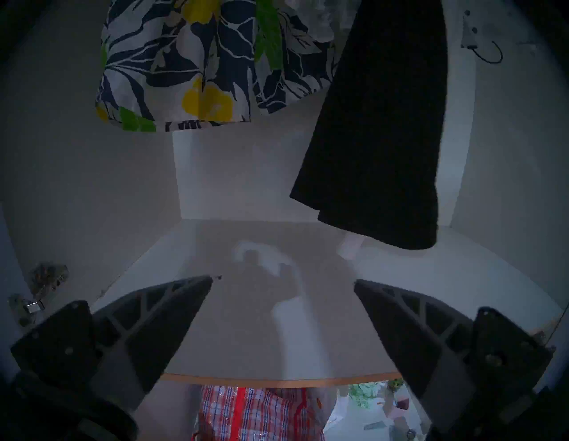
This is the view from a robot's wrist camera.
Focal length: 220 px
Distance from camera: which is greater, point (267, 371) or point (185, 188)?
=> point (185, 188)
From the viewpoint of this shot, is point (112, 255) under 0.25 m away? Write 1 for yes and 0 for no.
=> 0
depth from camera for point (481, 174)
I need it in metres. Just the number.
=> 0.627
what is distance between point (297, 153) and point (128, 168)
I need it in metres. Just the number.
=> 0.466
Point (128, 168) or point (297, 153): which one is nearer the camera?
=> point (128, 168)
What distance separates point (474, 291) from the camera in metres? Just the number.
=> 0.406
